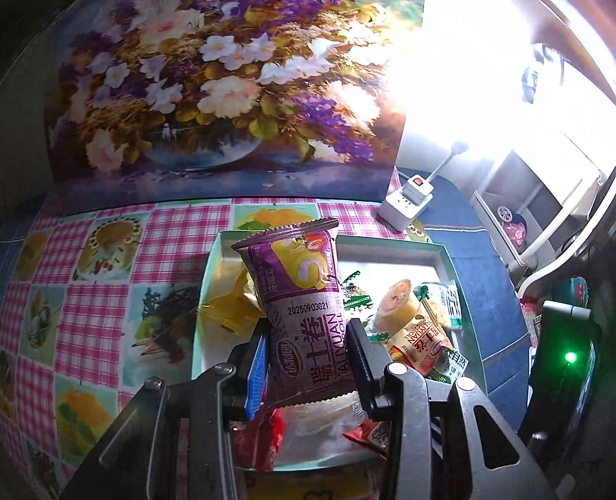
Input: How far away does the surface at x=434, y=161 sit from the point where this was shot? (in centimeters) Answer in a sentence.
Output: From the lens, the surface at x=434, y=161 is about 44.1 centimetres away.
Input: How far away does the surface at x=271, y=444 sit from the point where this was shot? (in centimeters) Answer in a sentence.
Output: From the lens, the surface at x=271, y=444 is about 11.1 centimetres away.
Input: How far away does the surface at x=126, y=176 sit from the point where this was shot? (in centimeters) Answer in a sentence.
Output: From the lens, the surface at x=126, y=176 is about 25.8 centimetres away.
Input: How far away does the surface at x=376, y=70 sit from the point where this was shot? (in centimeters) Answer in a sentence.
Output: From the lens, the surface at x=376, y=70 is about 22.0 centimetres away.
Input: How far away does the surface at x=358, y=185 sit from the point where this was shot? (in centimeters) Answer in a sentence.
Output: From the lens, the surface at x=358, y=185 is about 33.6 centimetres away.
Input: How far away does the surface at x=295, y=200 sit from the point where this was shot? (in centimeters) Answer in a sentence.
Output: From the lens, the surface at x=295, y=200 is about 33.3 centimetres away.
